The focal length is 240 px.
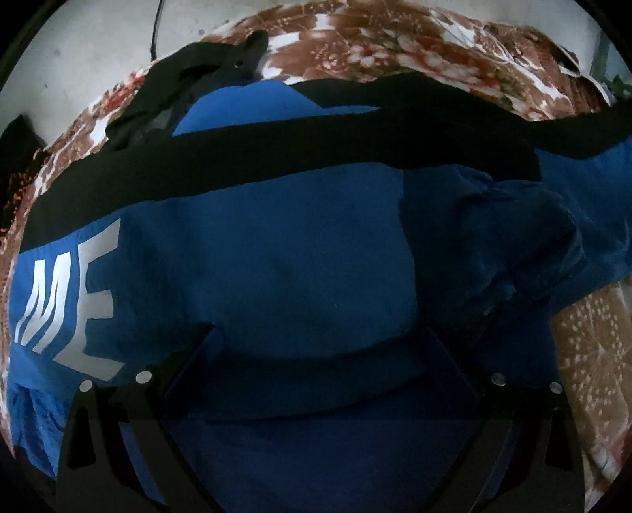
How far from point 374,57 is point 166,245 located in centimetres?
35.2

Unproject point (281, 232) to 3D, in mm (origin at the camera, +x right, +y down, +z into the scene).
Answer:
(-19, -14, 117)

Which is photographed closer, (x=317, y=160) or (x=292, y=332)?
(x=292, y=332)

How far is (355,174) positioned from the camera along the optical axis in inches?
4.91

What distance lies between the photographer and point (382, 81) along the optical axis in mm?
173

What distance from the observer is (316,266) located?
11.2cm

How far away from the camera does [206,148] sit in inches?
5.34

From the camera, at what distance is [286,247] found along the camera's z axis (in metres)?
0.12

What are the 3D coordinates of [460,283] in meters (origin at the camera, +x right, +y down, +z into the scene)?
(0.070, 0.011, 0.107)

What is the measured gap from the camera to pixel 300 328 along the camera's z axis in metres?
0.11

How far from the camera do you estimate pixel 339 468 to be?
0.07 metres

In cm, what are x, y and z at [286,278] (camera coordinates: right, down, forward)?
(-1.6, 0.8, 11.2)

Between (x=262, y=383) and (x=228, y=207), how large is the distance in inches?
3.60

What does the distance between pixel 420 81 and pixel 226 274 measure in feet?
0.73

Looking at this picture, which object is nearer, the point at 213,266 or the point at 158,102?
the point at 213,266

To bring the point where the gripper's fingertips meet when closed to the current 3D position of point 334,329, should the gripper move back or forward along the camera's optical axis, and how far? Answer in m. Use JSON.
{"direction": "back", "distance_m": 0.022}

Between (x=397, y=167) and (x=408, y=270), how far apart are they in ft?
0.20

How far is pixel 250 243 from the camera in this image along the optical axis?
117mm

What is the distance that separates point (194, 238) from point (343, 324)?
0.09 metres

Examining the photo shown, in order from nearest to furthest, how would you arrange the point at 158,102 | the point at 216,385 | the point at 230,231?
the point at 216,385 → the point at 230,231 → the point at 158,102

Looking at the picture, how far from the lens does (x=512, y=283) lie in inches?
3.99

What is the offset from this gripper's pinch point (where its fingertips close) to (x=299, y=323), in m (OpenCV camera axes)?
(-0.009, -0.006, -0.021)

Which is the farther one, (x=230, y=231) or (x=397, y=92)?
(x=397, y=92)

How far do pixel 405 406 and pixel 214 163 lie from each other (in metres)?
0.17

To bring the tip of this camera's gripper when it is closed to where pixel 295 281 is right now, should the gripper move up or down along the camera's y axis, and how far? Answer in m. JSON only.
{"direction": "up", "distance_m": 0.025}

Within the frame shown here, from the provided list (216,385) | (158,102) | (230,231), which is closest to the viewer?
(216,385)

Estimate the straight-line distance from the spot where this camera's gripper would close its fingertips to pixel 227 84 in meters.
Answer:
0.27
